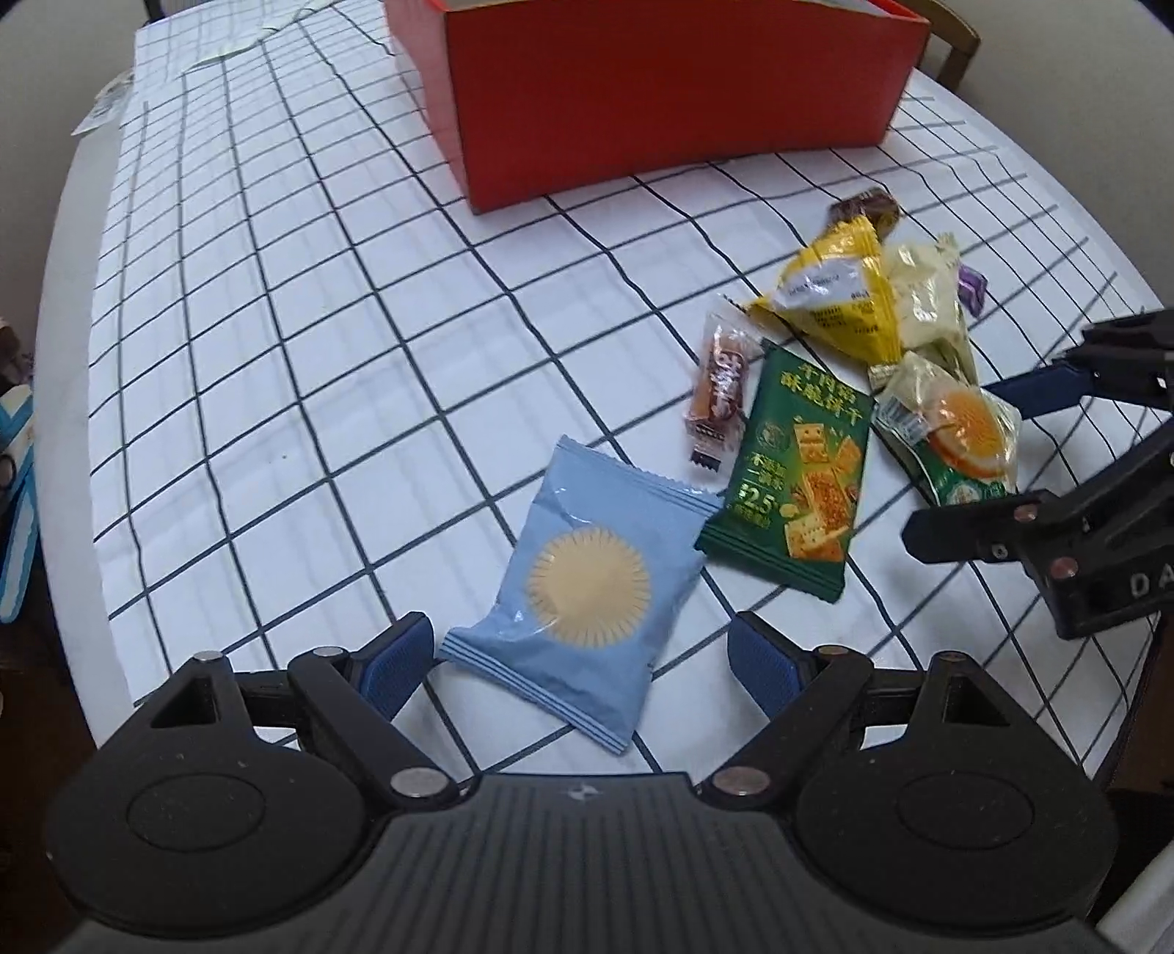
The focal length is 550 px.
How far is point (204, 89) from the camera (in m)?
0.345
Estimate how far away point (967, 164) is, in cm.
29.3
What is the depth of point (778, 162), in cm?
26.7
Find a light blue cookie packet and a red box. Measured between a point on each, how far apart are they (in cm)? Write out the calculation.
Light blue cookie packet: pixel (605, 564), depth ≈ 16.2 cm
Red box: pixel (544, 97), depth ≈ 19.0 cm
Gap across the image ≈ 19.0 cm
Depth gap = 19.0 − 16.2 = 2.8 cm
Straight-line distance = √(gap across the image² + depth gap²) = √(19.0² + 2.8²) = 19.2 cm
